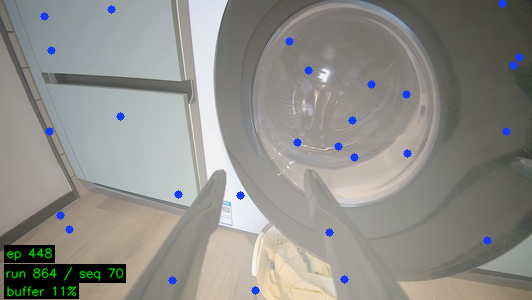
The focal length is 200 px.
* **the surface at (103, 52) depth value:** 480 millimeters
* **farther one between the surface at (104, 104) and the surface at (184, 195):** The surface at (184, 195)
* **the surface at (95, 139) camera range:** 651 millimeters
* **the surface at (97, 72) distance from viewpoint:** 515 millimeters
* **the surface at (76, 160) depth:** 746 millimeters
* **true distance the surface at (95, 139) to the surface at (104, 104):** 162 millimeters
